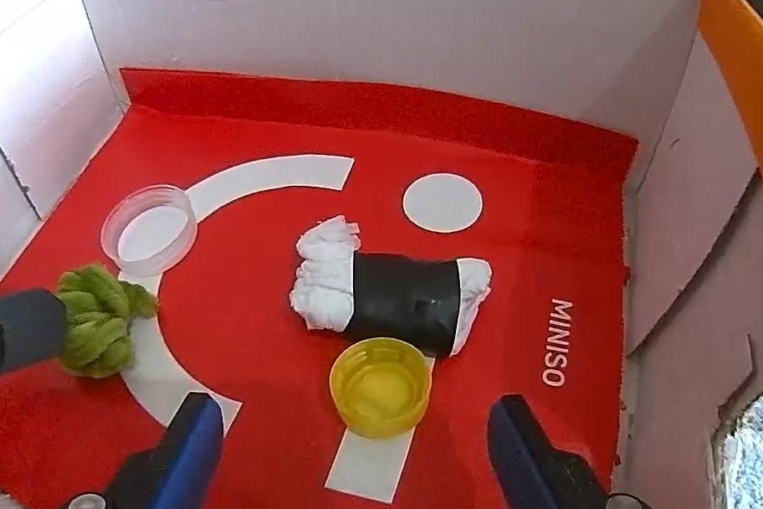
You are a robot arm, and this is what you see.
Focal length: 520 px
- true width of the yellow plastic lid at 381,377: 1.2 inches
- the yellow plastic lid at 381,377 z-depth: 6.2 inches
